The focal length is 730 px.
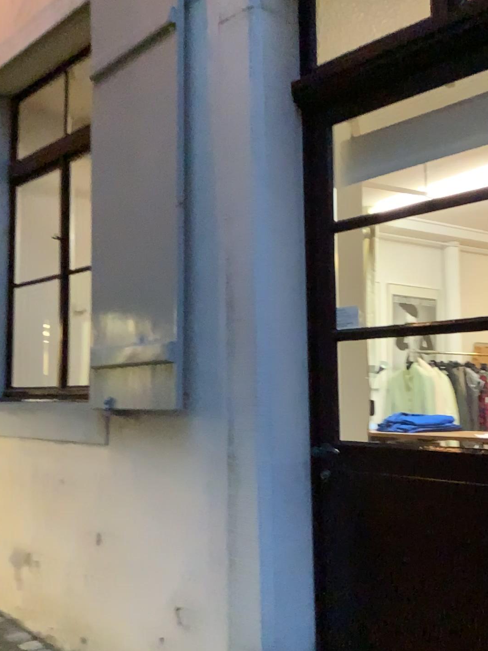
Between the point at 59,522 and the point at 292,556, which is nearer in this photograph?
the point at 292,556

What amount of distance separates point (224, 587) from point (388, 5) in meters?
1.94

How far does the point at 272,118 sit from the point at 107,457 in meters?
1.48

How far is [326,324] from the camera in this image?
240 cm

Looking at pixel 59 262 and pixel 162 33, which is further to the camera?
pixel 59 262

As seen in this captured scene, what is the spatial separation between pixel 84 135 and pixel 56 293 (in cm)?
82

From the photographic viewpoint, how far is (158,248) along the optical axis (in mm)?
2600

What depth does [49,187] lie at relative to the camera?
394 cm

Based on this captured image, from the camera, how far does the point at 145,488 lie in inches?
108

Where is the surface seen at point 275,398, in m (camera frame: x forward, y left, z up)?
(2.31, -0.10, -0.23)

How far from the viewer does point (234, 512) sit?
2.37 metres

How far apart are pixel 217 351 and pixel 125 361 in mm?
459

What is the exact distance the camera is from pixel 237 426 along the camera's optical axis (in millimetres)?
2370

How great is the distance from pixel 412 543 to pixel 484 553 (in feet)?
0.78

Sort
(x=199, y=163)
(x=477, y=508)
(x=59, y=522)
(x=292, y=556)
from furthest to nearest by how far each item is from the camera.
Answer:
(x=59, y=522), (x=199, y=163), (x=292, y=556), (x=477, y=508)

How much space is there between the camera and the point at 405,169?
2.28m

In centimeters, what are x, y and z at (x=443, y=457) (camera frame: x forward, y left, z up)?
(203, -56, -37)

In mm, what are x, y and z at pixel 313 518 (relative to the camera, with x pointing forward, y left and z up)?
(2408, -229, -641)

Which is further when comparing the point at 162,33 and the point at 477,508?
the point at 162,33

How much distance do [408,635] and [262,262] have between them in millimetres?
1207

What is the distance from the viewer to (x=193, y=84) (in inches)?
101

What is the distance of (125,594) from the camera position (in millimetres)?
2817

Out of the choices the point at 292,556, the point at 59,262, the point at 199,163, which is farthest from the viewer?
the point at 59,262
